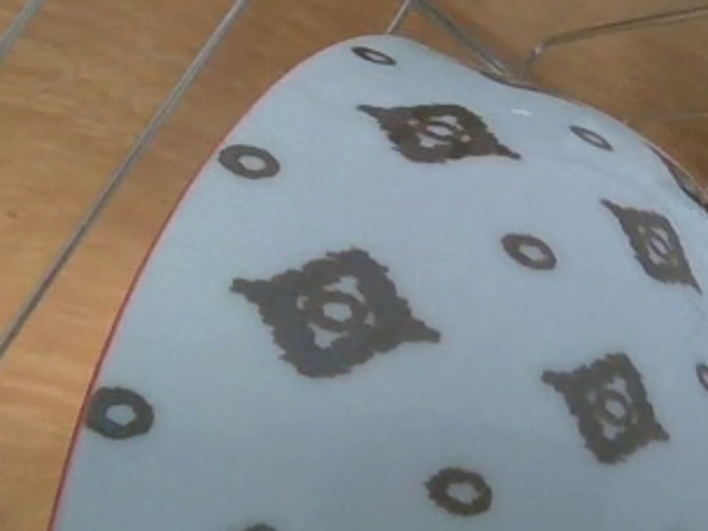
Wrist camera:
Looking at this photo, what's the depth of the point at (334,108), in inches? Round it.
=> Somewhere near 3 in.
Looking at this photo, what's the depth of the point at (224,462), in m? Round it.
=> That's 0.06 m.
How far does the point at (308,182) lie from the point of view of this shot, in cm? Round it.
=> That's 8 cm.
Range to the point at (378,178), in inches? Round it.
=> Depth: 3 in.
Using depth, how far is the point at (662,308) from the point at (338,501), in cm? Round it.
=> approx 3 cm
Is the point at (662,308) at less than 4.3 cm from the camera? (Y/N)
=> N
